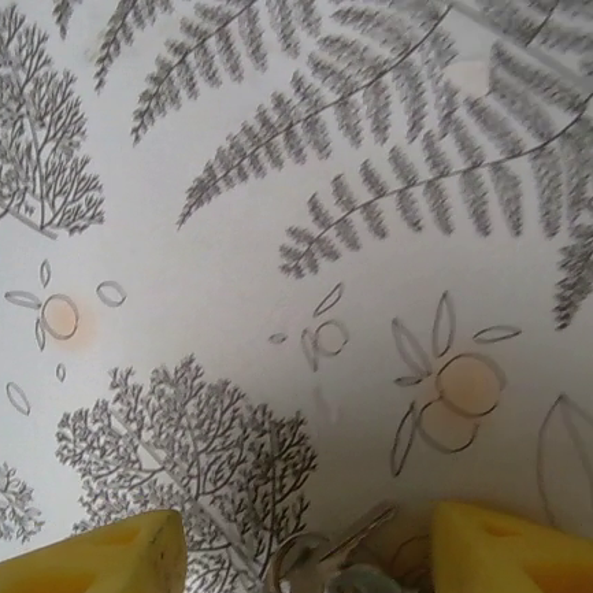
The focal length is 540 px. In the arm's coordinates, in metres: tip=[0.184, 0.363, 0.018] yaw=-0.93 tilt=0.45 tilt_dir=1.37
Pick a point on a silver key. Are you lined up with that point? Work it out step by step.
Silver key: pixel (362, 589)
Where the gripper would land: (317, 516)
Gap right in the image: about 0.008 m
Gap up in the image: about -0.012 m
Image right, in the arm's axes = (cos(yaw), sin(yaw)) = (cos(-0.93), sin(-0.93)) = (0.598, -0.802)
Image up, in the arm's axes = (-sin(yaw), cos(yaw)) = (0.802, 0.598)
Move = gap right * image right + gap up * image up = 0.008 * (0.598, -0.802) + (-0.012) * (0.802, 0.598) = (-0.005, -0.014) m
Target = tip + move = (0.184, 0.363) + (-0.005, -0.014) = (0.179, 0.349) m
Length of the move = sqrt((-0.005)^2 + (-0.014)^2) = 0.015 m
Lined up (within 0.02 m)? 0.015 < 0.02, so yes
